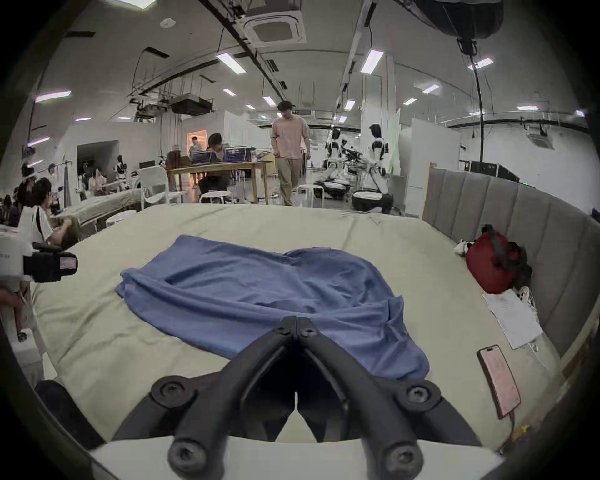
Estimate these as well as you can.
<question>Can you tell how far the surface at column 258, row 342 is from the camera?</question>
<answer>7.7cm.</answer>
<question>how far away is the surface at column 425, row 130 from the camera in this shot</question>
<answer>210.1cm.</answer>
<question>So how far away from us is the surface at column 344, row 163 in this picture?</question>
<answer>340.4cm.</answer>
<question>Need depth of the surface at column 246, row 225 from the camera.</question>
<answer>71.9cm.</answer>
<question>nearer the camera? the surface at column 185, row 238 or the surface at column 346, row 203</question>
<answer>The surface at column 185, row 238.</answer>
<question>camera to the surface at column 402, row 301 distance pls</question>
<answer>24.8cm.</answer>
